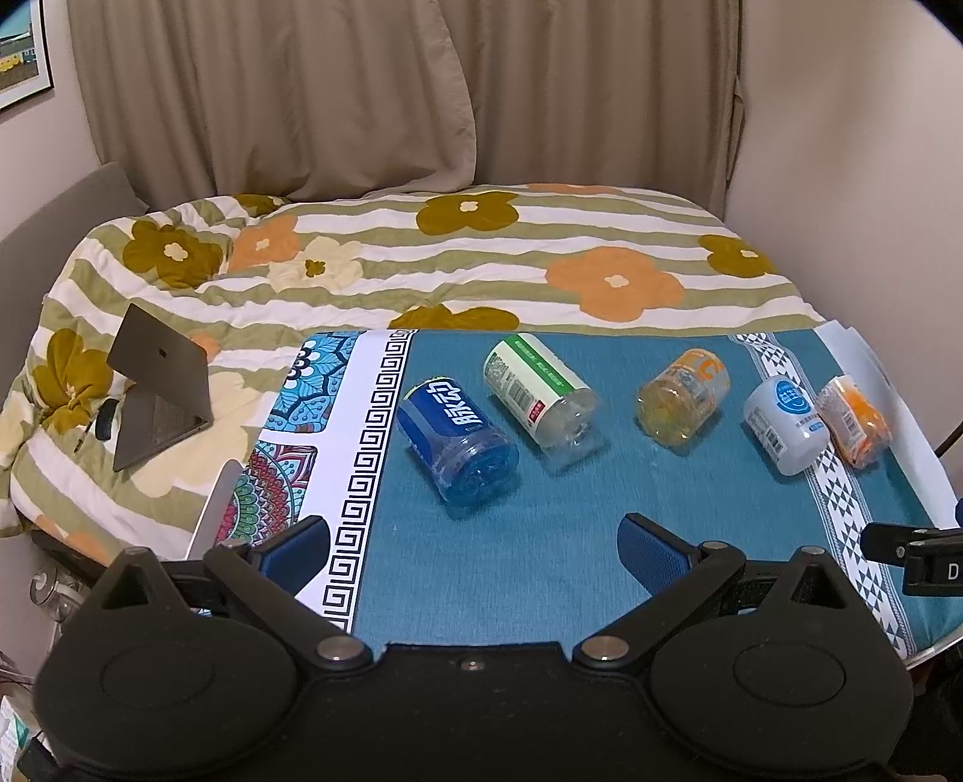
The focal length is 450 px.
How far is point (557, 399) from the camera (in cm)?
33.4
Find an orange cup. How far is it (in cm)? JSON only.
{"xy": [853, 420], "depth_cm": 31.7}
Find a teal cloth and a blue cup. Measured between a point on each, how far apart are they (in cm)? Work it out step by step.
Teal cloth: at (542, 542), depth ≈ 32.2 cm
Blue cup: at (459, 444), depth ≈ 31.1 cm
Gap across the image ≈ 9.6 cm
Depth gap = 32.2 - 31.1 = 1.1 cm
Straight-line distance = sqrt(gap across the image^2 + depth gap^2) = sqrt(9.6^2 + 1.1^2) = 9.7 cm
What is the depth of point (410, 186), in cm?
126.9
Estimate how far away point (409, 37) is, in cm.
92.4
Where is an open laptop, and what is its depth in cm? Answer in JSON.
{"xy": [160, 385], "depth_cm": 60.5}
